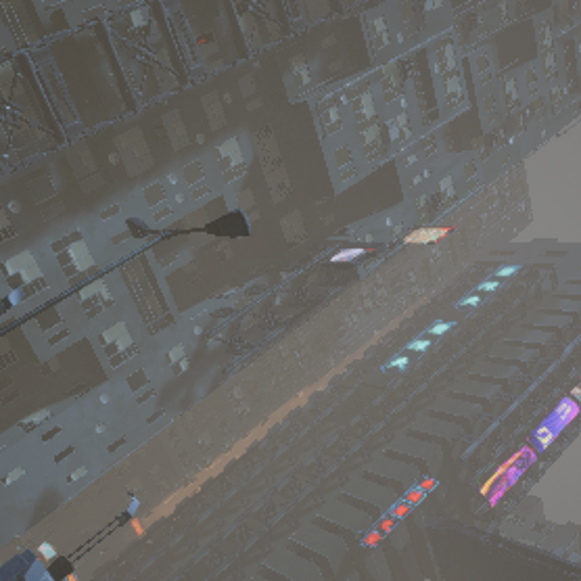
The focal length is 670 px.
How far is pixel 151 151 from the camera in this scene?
38791mm

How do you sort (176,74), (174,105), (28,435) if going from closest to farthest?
1. (28,435)
2. (176,74)
3. (174,105)

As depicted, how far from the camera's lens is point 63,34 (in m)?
32.3

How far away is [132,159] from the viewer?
3808 centimetres

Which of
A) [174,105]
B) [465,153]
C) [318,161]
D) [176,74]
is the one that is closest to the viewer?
[176,74]

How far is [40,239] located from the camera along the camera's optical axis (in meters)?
34.5

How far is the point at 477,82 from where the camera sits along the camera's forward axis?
56022 millimetres

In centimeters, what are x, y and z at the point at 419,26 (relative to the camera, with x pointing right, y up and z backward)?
(803, 1686, -4870)

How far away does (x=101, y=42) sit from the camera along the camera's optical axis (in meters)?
34.3

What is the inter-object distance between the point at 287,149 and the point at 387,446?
26362mm

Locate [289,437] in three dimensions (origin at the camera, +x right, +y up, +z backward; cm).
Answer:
(-28, -1422, -6248)

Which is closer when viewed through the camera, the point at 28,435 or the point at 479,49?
the point at 28,435

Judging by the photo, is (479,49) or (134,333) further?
(479,49)

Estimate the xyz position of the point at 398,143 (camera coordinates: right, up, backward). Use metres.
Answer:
(6.86, 9.41, -48.17)

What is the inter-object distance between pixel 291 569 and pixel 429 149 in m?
33.6

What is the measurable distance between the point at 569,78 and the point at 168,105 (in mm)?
44780

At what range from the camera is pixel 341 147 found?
44.7 meters

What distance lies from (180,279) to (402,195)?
1636cm

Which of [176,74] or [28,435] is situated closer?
[28,435]

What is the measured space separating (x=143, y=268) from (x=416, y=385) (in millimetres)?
34503

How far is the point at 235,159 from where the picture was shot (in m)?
42.9

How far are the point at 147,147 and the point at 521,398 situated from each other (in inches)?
1480

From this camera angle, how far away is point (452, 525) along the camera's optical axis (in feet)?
170
